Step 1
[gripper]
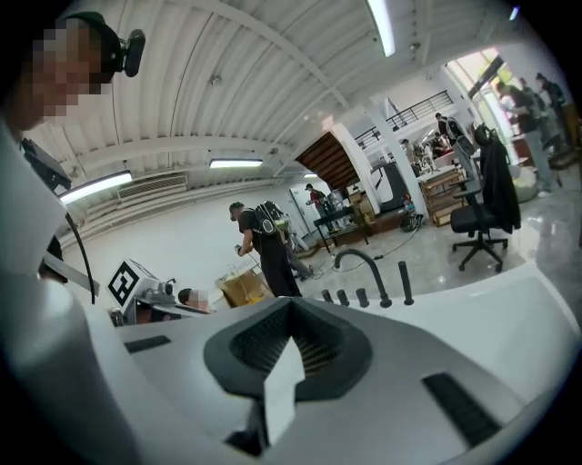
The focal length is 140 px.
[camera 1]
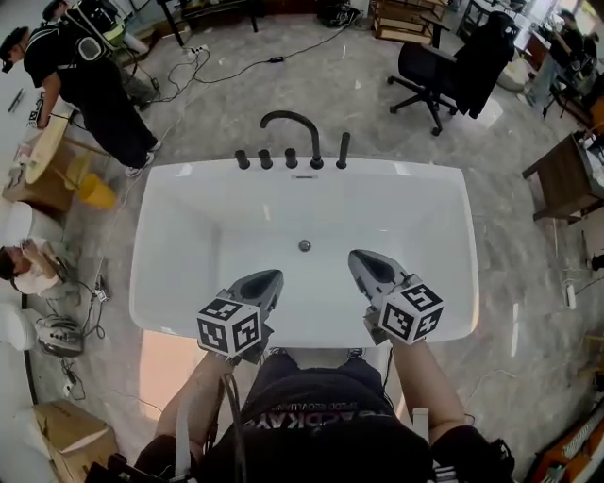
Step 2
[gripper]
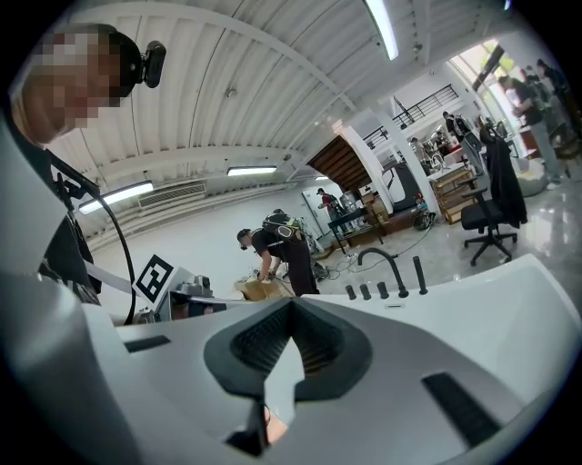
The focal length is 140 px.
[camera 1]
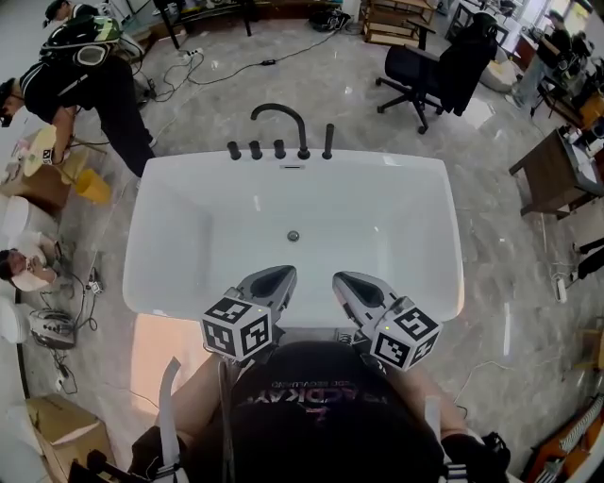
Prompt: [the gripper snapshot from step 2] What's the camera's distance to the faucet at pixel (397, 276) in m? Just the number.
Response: 0.52

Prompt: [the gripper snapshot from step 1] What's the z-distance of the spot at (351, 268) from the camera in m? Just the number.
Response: 1.86

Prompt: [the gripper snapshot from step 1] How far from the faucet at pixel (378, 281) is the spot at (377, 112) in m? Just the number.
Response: 2.82

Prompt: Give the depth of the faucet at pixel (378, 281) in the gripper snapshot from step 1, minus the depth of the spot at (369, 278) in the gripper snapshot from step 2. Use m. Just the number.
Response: -1.12

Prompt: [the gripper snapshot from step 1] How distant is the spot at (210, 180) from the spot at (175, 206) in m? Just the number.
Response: 0.88

